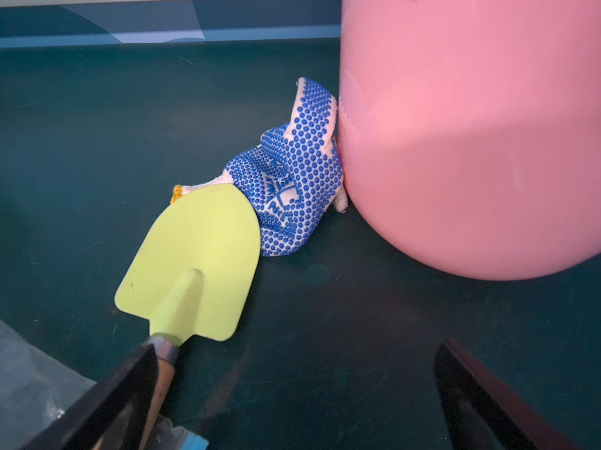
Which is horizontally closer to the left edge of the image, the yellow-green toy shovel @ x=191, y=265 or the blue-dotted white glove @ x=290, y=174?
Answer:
the yellow-green toy shovel
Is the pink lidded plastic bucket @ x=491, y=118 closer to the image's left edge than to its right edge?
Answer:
no
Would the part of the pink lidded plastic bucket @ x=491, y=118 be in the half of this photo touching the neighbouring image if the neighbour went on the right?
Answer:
yes
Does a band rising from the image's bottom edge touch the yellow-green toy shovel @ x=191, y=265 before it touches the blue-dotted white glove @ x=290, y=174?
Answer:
yes
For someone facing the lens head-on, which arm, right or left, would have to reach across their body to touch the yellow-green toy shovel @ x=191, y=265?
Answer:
left
